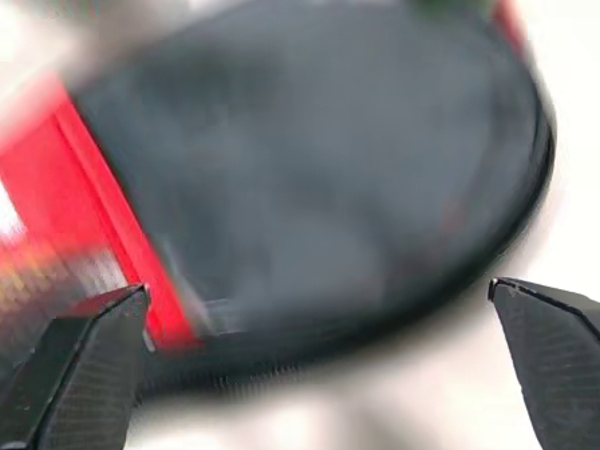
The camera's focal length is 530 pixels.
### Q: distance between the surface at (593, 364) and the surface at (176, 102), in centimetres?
20.0cm

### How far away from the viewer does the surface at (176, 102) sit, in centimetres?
23.2cm

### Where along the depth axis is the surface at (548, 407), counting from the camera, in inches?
3.4in

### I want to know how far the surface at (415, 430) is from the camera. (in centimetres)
14.9cm

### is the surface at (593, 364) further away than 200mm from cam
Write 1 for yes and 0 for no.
0

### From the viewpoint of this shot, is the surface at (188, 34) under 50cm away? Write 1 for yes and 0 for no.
1

